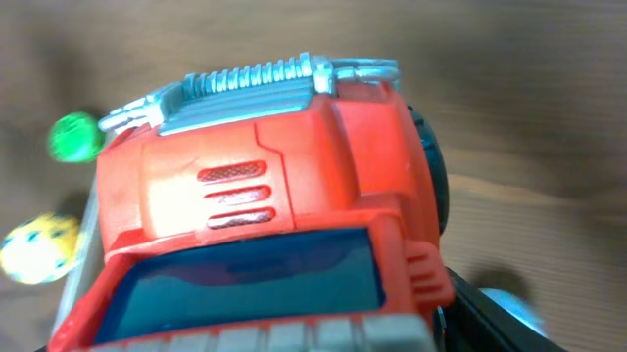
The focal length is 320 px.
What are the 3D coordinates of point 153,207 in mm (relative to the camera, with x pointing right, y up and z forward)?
(-36, -8, 72)

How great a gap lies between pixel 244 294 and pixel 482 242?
28.2cm

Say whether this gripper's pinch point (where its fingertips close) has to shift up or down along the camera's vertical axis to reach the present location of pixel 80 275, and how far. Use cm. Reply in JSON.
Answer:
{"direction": "down", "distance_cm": 4.4}

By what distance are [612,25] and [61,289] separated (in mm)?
618

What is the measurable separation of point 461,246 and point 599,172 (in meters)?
0.13

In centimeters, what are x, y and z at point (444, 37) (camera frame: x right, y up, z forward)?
(13.2, 13.5, 31.2)

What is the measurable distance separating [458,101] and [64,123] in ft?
1.36

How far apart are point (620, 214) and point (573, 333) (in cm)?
10.9

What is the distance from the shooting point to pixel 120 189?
7.5cm

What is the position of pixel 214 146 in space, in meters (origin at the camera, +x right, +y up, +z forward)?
(-0.022, 0.006, 0.071)

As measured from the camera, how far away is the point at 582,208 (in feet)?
0.90

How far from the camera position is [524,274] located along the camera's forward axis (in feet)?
0.91

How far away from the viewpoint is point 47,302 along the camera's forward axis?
0.35 m

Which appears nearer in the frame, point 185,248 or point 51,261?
point 185,248

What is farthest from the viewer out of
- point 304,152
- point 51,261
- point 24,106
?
point 24,106

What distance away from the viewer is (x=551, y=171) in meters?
0.28

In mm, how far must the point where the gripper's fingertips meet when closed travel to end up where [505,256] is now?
256

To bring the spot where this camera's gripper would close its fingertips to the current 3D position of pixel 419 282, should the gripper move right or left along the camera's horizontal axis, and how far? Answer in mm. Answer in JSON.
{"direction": "right", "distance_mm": 22}

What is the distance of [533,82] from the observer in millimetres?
293

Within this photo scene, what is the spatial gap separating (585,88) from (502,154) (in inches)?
3.67

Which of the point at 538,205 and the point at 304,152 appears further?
the point at 538,205

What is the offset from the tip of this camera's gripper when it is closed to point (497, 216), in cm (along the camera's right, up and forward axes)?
(16.8, -0.3, 19.0)

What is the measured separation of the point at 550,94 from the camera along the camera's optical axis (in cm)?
28.9

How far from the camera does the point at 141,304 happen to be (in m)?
0.06

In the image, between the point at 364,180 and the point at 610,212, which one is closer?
the point at 364,180

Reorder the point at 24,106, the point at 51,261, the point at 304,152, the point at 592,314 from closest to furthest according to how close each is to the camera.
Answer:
the point at 304,152 < the point at 592,314 < the point at 51,261 < the point at 24,106

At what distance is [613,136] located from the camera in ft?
0.91
